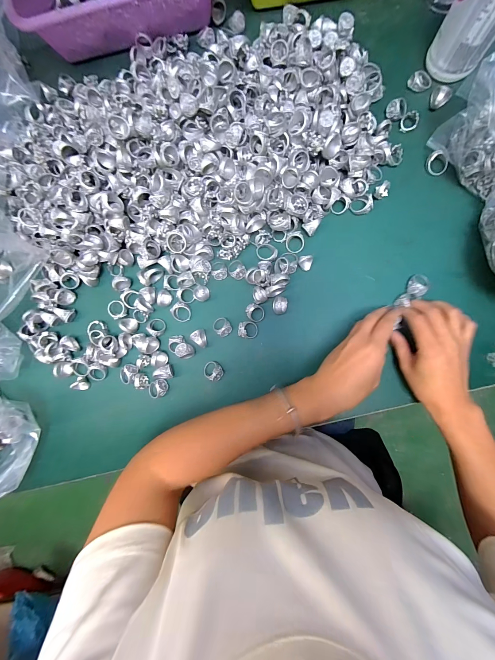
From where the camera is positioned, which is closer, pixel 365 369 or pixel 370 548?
pixel 370 548

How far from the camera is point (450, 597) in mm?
160

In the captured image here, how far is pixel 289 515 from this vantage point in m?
0.203

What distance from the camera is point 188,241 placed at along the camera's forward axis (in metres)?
0.359

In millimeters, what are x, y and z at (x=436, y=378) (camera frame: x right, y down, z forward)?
(214, 54, 296)

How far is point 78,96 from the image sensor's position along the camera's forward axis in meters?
0.395

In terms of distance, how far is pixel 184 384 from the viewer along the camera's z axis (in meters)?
0.385

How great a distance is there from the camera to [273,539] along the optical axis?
189 millimetres

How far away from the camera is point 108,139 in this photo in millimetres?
343

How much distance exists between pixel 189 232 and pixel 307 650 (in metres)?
0.397

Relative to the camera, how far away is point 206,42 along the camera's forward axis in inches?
15.71

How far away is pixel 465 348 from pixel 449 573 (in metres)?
0.224

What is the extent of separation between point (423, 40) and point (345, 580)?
0.629 meters

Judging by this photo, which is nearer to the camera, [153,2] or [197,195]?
[197,195]

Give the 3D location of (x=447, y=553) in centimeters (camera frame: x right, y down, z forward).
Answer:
(14.5, 16.2, 19.0)

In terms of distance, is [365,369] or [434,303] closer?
[365,369]

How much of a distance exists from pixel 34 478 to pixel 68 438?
0.214 ft

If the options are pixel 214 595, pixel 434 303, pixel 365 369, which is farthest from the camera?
pixel 434 303

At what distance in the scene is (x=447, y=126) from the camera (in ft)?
1.129

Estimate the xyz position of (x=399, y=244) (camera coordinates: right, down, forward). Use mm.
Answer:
(210, -118, 362)

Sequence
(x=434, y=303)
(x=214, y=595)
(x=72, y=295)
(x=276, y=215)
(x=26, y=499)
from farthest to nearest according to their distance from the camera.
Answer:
(x=26, y=499) > (x=72, y=295) > (x=276, y=215) > (x=434, y=303) > (x=214, y=595)

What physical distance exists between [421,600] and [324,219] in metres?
0.383

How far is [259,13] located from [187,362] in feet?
1.789
